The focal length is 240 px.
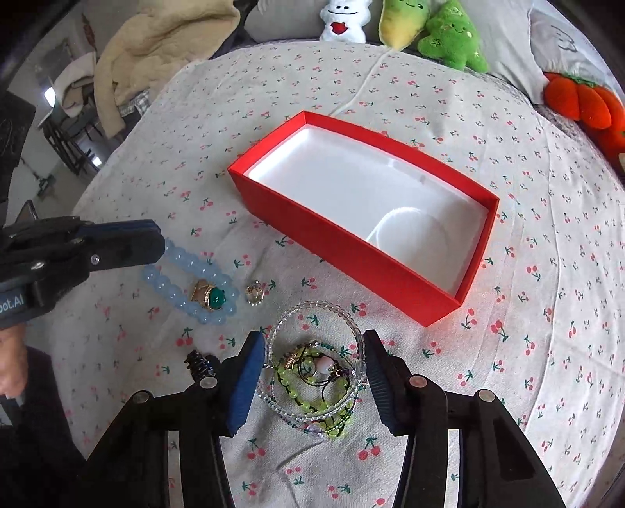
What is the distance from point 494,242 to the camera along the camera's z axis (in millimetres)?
167

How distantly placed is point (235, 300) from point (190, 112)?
387 millimetres

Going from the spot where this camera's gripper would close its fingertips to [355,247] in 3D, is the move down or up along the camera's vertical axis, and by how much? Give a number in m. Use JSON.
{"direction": "up", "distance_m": 0.051}

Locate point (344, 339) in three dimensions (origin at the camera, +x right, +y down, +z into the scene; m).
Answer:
(0.020, 0.043, 0.153)

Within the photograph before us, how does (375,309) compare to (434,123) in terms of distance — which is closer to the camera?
(375,309)

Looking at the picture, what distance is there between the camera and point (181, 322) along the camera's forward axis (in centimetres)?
16.8

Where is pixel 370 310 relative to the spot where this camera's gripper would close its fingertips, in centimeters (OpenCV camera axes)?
(3.8, -1.2, 3.1)

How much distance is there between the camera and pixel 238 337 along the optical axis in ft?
0.533

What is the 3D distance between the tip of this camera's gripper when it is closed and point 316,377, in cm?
3.4

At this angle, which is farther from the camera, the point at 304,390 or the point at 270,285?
the point at 270,285

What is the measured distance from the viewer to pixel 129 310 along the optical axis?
0.174 m

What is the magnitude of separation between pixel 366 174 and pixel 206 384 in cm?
16.5

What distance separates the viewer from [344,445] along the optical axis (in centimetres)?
12.5

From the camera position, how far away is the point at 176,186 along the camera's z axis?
227 millimetres

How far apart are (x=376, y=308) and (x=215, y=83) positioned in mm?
524

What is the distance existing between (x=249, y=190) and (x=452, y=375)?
19.2 centimetres

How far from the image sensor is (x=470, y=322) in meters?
0.147

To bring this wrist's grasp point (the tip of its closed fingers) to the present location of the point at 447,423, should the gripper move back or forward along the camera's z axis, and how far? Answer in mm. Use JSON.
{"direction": "back", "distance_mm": 77}

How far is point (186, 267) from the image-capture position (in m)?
0.186

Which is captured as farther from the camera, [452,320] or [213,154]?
[213,154]

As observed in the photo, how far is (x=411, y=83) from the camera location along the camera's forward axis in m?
0.243

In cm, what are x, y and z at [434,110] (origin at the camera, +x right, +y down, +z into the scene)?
(15.5, -21.1, 22.6)

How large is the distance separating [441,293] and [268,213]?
0.133m

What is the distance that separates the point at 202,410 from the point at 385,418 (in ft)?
0.204

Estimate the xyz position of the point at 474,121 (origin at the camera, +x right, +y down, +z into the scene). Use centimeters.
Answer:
(21.0, -20.1, 21.5)

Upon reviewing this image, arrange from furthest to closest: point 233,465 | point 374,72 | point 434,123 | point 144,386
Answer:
point 374,72, point 434,123, point 144,386, point 233,465

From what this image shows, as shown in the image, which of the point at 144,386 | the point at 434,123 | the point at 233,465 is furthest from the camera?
the point at 434,123
